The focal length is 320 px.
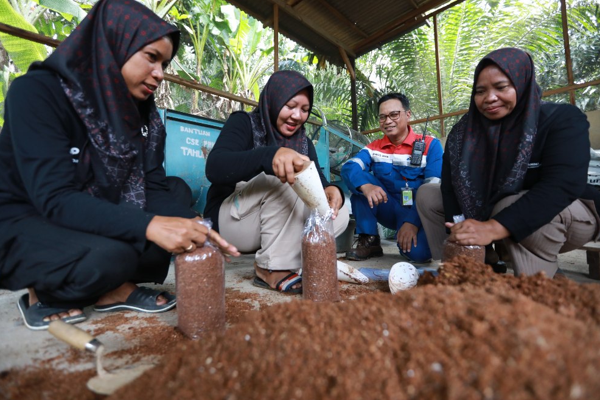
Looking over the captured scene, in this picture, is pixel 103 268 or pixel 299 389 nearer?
pixel 299 389

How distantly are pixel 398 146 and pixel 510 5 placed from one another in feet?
15.8

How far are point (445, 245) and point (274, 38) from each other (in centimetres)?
415

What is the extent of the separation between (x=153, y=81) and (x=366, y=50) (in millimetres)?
5490

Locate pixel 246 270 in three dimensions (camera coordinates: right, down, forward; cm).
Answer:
(-40, 53, 242)

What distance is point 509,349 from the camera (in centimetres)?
51

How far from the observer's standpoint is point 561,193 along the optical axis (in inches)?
58.3

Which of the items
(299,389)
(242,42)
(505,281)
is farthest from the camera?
(242,42)

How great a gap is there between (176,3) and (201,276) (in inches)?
346

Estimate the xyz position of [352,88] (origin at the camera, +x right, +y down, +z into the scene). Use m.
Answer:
(1.04, -2.19, 6.33)

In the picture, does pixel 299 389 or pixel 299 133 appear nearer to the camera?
pixel 299 389

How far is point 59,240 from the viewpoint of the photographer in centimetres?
120

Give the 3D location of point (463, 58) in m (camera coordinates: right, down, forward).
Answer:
(3.20, -2.78, 6.30)

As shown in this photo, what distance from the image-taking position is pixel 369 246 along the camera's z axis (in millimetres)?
2901

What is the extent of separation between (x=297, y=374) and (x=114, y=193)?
123cm

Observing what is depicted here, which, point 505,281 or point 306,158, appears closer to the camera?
point 505,281

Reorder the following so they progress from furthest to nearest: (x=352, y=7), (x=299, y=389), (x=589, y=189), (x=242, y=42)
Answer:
(x=242, y=42)
(x=352, y=7)
(x=589, y=189)
(x=299, y=389)

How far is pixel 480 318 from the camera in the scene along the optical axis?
2.07 ft

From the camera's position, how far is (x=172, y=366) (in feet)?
2.28

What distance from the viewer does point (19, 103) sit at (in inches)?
46.2

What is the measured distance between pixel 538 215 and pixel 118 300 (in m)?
1.97

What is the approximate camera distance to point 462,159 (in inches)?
73.6

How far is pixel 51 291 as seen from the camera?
1.27 m
